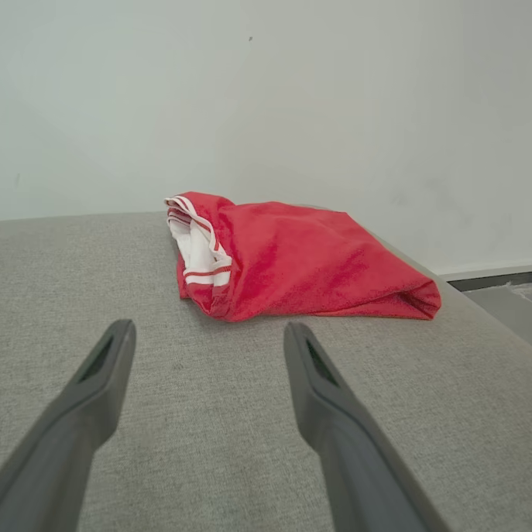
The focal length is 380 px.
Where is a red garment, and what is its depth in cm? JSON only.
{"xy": [275, 258], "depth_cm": 29.8}
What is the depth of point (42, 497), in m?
0.061
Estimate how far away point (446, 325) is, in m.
0.296
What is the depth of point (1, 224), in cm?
41.3
